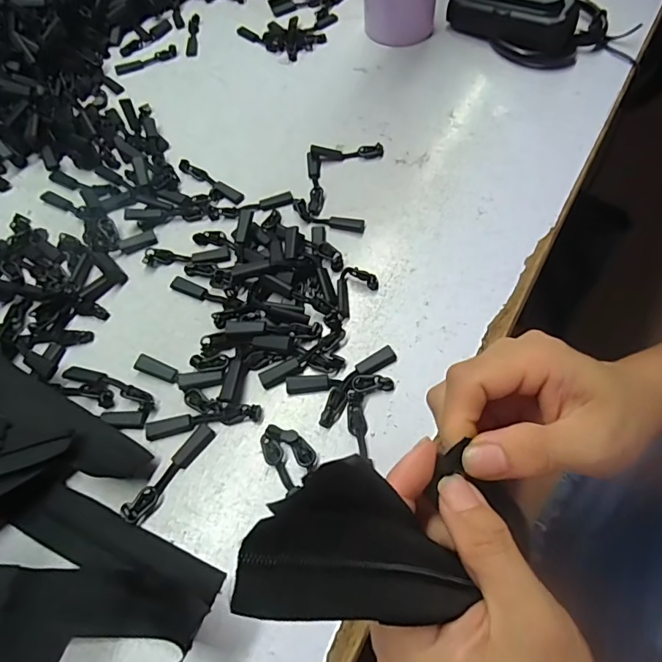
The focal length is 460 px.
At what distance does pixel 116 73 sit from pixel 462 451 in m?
0.430

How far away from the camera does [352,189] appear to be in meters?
0.323

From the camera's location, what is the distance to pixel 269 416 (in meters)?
0.259

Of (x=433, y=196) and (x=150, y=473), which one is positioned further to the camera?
(x=433, y=196)

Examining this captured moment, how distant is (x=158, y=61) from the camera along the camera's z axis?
0.410 metres

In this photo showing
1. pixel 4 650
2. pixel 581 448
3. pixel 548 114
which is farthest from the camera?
pixel 548 114

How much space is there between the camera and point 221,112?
37.7cm

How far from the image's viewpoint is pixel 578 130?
32.7 cm

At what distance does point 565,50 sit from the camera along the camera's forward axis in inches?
13.91

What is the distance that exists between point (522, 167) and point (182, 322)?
0.851 ft

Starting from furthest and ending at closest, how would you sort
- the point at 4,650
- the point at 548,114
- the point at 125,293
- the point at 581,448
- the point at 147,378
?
1. the point at 548,114
2. the point at 125,293
3. the point at 147,378
4. the point at 4,650
5. the point at 581,448

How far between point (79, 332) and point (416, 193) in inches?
9.29

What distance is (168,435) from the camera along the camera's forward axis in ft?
0.851

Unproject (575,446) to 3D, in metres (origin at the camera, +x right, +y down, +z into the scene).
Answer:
(0.095, 0.044, 0.174)

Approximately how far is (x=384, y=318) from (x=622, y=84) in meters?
0.293

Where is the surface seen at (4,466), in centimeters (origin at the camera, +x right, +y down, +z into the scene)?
(-15.7, 6.5, 24.1)

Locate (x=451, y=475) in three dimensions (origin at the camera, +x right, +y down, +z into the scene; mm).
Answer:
(49, 57, 185)

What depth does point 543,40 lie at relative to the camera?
13.67 inches

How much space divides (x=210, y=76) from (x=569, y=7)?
30.7 centimetres

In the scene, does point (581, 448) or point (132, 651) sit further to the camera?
point (132, 651)

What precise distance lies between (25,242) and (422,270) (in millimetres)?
268

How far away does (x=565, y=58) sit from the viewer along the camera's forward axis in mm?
355

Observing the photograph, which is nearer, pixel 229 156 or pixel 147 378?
pixel 147 378
